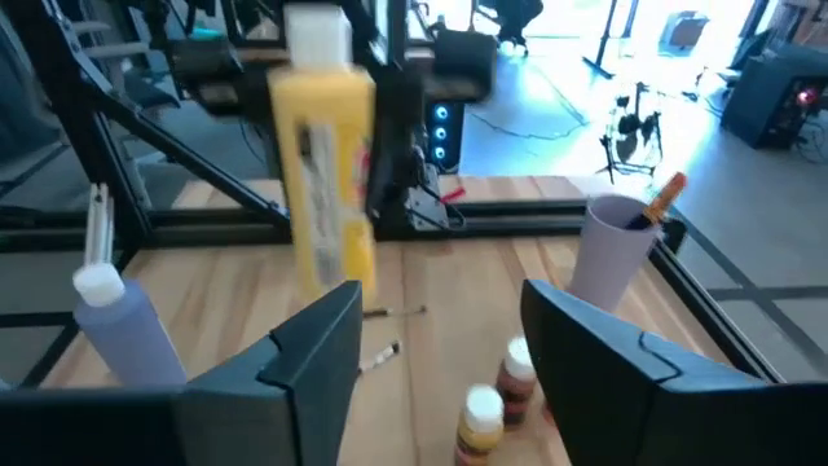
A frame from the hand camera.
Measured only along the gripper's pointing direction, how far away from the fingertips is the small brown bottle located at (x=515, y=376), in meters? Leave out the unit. 0.184
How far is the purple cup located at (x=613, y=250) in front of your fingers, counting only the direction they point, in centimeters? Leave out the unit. 31.4
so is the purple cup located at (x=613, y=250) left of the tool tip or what nope
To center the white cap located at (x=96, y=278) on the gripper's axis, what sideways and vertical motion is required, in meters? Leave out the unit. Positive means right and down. [-0.249, 0.090]
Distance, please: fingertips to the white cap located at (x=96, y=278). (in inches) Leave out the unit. 12.7
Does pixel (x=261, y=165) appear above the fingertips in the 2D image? yep
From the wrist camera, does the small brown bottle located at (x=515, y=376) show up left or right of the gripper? right
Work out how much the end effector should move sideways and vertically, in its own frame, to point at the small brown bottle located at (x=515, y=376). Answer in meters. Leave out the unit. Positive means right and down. [0.074, 0.178]
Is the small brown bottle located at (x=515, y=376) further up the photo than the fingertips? nope
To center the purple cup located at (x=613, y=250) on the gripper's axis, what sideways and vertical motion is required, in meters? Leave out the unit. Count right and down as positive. [0.204, 0.123]
